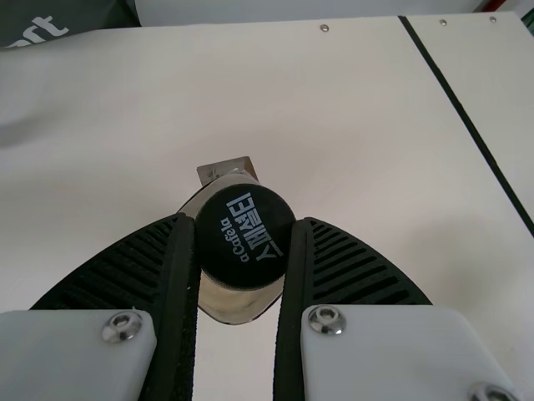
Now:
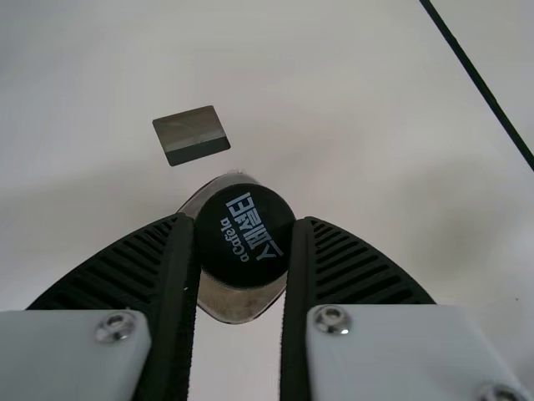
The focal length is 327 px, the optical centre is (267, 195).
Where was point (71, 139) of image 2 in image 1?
[126, 180]
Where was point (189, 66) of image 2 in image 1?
[229, 119]
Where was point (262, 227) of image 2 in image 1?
moved
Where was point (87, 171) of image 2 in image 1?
[138, 210]
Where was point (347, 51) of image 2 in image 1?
[366, 112]
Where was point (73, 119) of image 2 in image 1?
[129, 162]
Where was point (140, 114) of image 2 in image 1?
[186, 161]
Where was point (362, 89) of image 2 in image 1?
[378, 147]
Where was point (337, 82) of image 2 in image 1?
[356, 139]
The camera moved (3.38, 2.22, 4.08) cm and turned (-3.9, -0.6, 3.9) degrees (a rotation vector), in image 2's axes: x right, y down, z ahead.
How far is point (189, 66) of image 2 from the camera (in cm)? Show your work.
Same point in image 1: (229, 119)
Lens distortion: small
Corrected for the turn = (229, 119) rotated by (3.9, 0.6, -3.9) degrees = (226, 98)
Disparity in x = 226 - 189 = 37 px
Pixels from centre = 226 - 267 = -41 px
Depth = (focal length * move right - pixels from centre * move ahead) / disparity = (327 * 3.38 - (-41) * 4.08) / 37 = (1105.26 - (-167.28)) / 37 = 1272.54 / 37 = 34.4 cm
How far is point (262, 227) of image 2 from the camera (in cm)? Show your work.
Same point in image 1: it moved, so can't triangulate
Depth by eye ~ 12.1 cm
